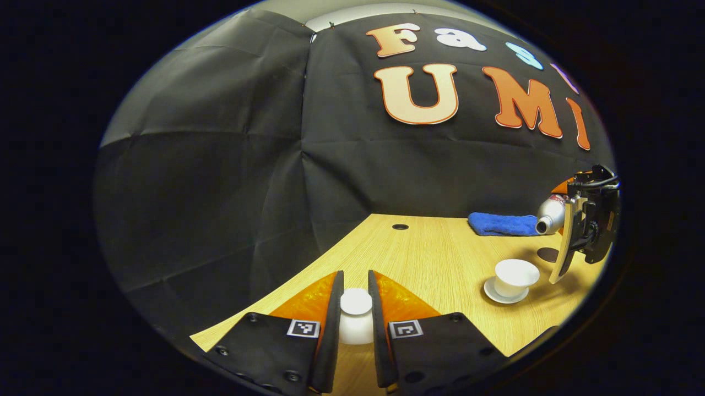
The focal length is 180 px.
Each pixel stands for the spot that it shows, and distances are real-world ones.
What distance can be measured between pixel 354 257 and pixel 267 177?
1.246 feet

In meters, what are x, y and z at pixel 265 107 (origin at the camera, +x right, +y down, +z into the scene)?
(-0.291, -0.351, 0.450)

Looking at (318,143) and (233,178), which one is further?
(318,143)

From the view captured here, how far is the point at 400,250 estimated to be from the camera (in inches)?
16.29

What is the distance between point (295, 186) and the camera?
0.634 meters

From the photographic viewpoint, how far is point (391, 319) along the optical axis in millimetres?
72

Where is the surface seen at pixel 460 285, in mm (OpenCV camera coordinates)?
(194, 173, 241)

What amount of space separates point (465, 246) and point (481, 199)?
0.913 ft

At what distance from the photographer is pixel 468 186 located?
0.550 meters

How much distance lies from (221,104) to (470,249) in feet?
2.614

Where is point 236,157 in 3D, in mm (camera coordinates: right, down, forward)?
(-322, -138, 395)

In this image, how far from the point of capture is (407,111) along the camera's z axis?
55.1cm

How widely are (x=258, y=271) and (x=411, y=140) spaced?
729 millimetres

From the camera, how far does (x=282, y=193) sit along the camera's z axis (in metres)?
0.572

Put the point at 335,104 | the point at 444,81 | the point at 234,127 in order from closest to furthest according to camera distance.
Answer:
the point at 234,127
the point at 444,81
the point at 335,104

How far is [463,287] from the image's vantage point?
231 mm

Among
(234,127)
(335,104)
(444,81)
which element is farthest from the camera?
(335,104)

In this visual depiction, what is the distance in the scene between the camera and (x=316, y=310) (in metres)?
0.081

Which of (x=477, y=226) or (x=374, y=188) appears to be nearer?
(x=477, y=226)

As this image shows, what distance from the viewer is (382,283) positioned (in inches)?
4.63

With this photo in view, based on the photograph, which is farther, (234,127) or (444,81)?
(444,81)

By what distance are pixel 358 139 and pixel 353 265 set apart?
513 millimetres

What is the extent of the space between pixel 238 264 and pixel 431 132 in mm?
794
